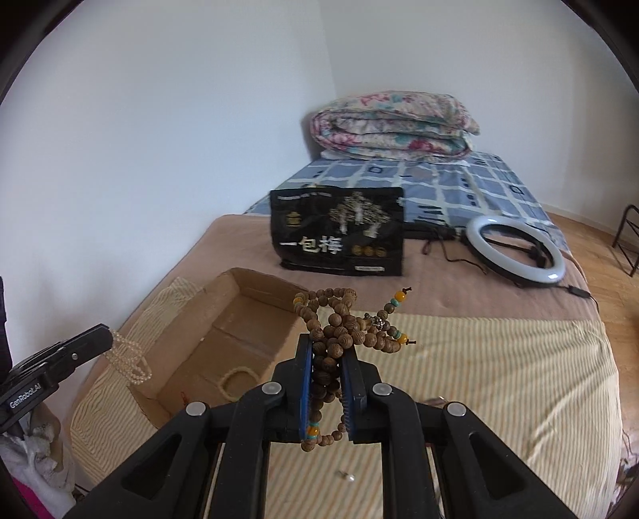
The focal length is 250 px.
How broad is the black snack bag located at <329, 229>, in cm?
roughly 15.3 cm
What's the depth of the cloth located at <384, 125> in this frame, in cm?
roughly 89.2 cm
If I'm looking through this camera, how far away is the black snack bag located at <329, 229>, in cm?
roughly 41.5 cm
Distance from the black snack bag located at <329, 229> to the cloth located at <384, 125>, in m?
roughly 0.793 m
